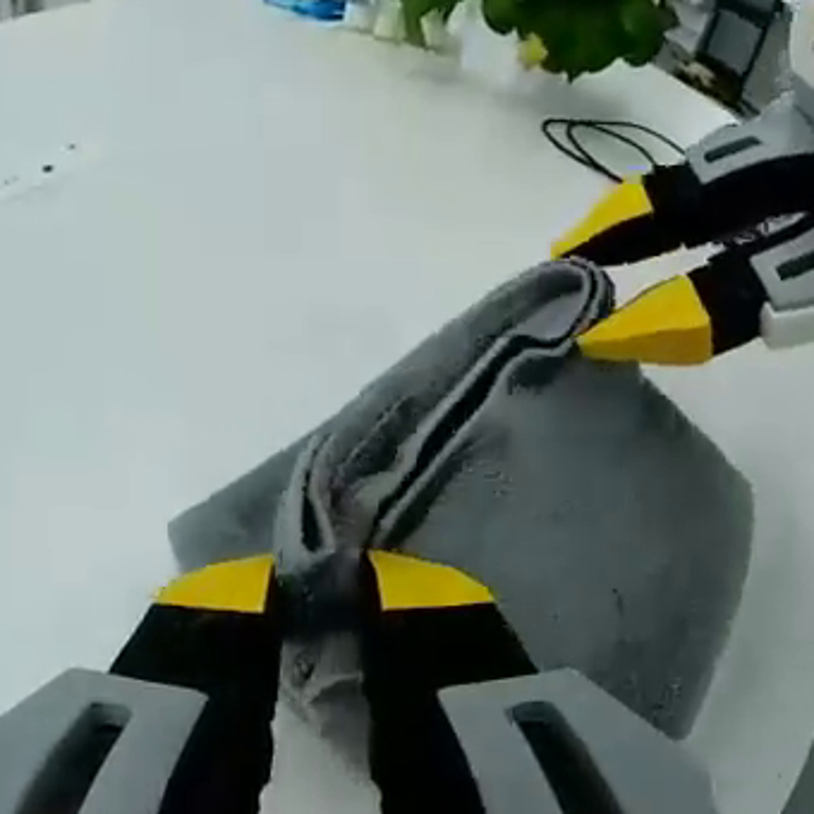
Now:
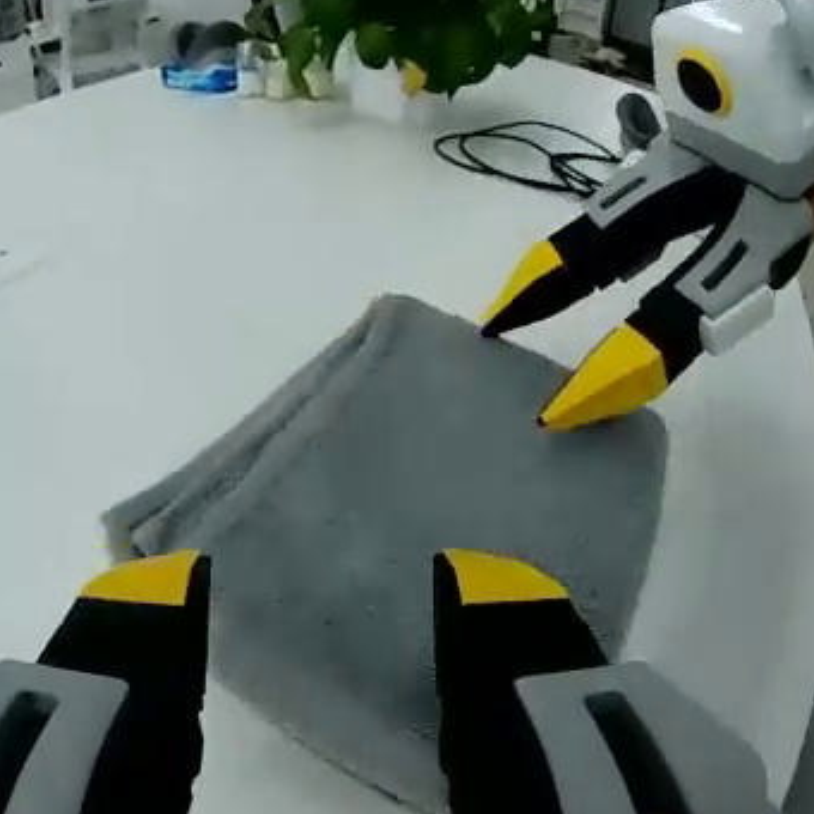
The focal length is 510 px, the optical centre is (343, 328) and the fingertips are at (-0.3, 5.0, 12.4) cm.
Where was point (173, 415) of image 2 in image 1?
[232, 370]
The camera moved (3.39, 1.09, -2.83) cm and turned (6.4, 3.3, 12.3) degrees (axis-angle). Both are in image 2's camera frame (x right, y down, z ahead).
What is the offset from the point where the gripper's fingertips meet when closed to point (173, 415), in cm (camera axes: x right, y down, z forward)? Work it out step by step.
In image 1: (232, 370)
Lens distortion: too large to triangulate
Estimated depth ≈ 24.7 cm
Right of the camera ≈ -8.6 cm
Down from the camera ≈ 4.4 cm
Offset = (right, down, depth) − fingertips = (-8.6, 4.4, 24.7) − (-0.3, 5.0, 12.4) = (-8.3, -0.6, 12.3) cm
Would the fingertips close on that exact spot? no
